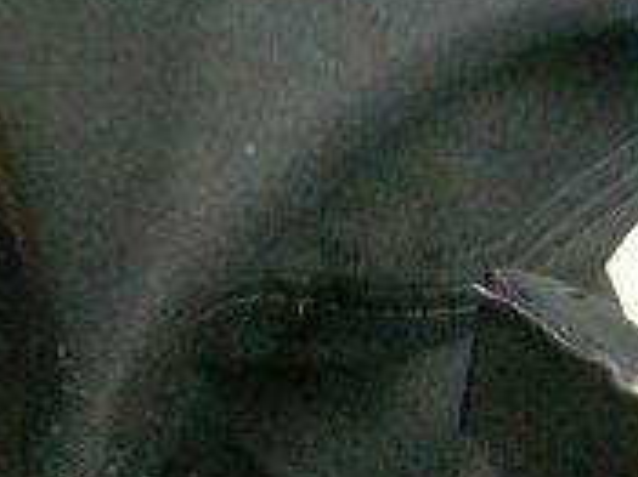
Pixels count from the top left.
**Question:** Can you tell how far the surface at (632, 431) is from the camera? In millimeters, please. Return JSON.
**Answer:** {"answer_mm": 79}

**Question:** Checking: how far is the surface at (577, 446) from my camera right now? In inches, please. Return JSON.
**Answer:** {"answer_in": 3.4}

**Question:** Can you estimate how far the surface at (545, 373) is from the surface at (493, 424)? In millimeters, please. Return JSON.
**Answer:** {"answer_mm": 13}

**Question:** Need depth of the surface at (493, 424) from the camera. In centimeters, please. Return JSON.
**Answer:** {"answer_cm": 10.2}

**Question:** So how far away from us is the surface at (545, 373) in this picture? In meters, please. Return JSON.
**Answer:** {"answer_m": 0.092}

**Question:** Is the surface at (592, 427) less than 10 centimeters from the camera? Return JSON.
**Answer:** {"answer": true}

